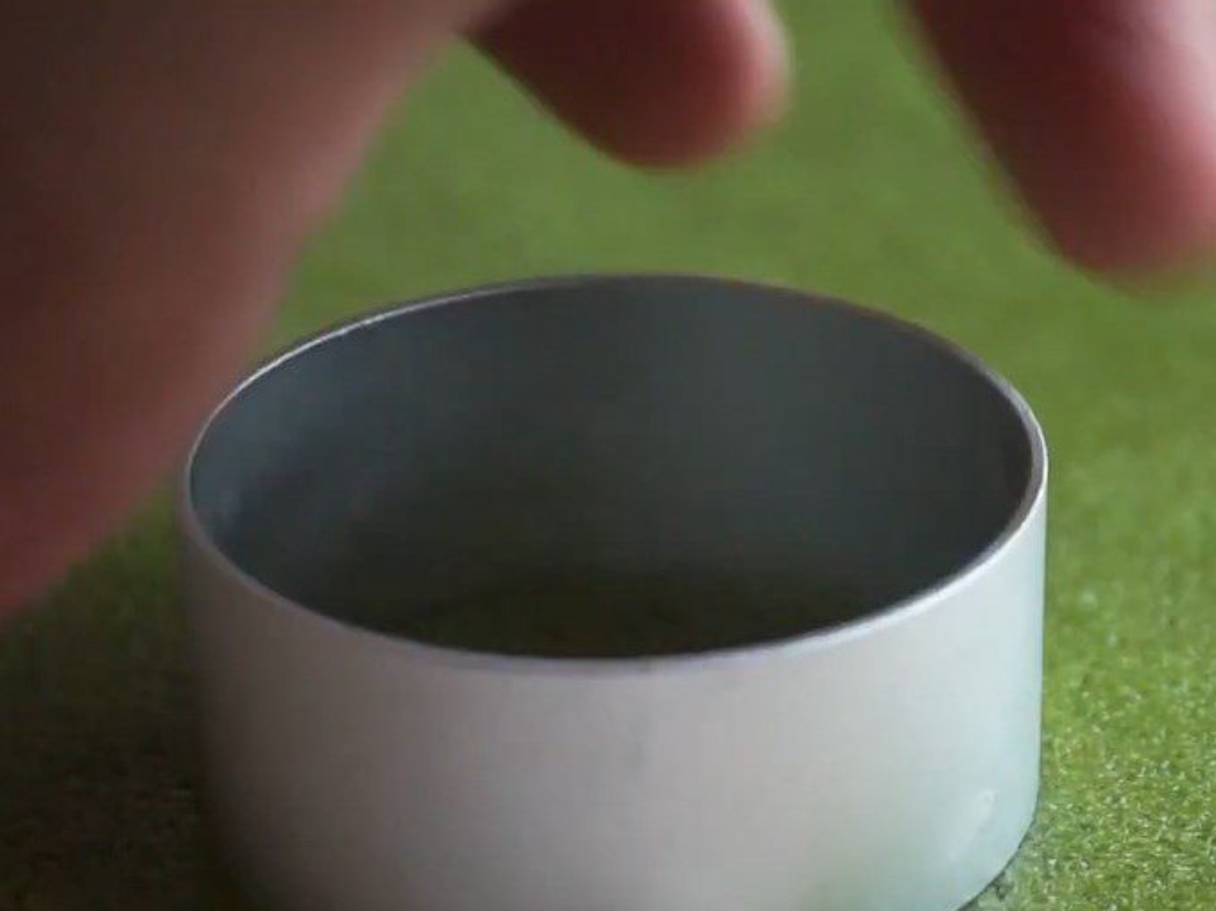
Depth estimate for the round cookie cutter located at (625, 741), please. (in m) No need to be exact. Around 0.20 m.
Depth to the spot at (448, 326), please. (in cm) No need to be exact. The camera is 24 cm from the spot at (448, 326).
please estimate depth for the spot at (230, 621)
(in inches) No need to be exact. The depth is 8 in.
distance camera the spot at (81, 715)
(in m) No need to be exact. I'd estimate 0.24 m.
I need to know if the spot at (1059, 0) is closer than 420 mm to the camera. yep
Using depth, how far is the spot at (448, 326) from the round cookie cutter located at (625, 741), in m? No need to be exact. 0.05 m or so.
